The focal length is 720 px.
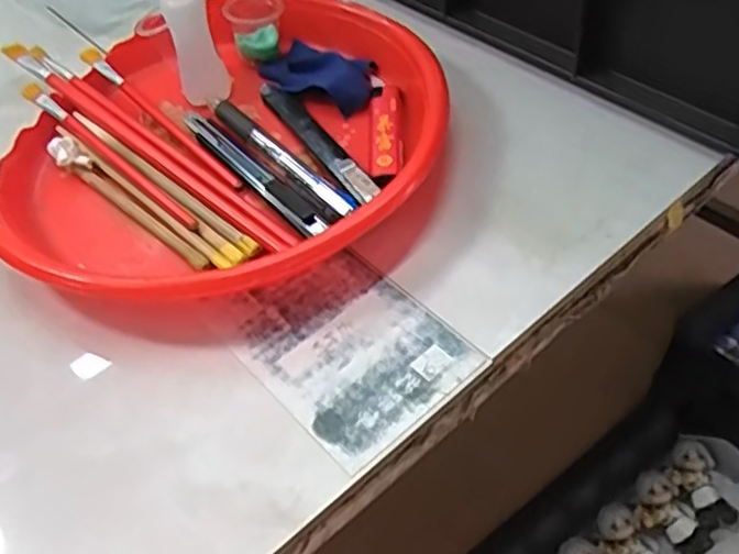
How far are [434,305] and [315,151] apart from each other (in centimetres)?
12.4

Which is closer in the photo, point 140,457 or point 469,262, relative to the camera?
point 140,457

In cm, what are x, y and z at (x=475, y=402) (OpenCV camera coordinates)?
(4.8, 5.6, 32.4)

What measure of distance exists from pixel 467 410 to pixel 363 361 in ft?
0.170

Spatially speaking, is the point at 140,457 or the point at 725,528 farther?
the point at 725,528

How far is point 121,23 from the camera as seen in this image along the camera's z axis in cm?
54.2

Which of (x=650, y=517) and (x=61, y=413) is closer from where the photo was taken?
(x=61, y=413)

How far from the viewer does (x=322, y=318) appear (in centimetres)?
34.2

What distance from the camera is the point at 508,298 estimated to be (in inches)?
13.31

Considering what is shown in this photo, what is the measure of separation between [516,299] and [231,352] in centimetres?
13.4

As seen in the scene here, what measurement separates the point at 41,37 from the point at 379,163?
317 millimetres

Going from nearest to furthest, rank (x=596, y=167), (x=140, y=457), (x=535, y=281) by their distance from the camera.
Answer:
(x=140, y=457)
(x=535, y=281)
(x=596, y=167)

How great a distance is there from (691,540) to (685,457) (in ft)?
0.193

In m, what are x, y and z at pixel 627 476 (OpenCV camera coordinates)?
(0.186, 0.144, 0.523)

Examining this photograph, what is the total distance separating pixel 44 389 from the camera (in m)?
0.325

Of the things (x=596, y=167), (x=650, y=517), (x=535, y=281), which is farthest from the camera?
(x=650, y=517)

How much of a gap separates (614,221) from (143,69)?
31.5cm

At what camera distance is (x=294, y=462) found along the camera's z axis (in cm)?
29.5

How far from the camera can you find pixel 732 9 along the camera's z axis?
1.156ft

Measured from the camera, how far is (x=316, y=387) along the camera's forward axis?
0.318m

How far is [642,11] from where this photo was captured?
0.395 meters

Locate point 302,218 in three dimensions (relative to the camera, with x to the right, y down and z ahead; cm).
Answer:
(-3.4, -3.0, 36.5)

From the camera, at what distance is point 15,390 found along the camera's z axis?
32.6 cm
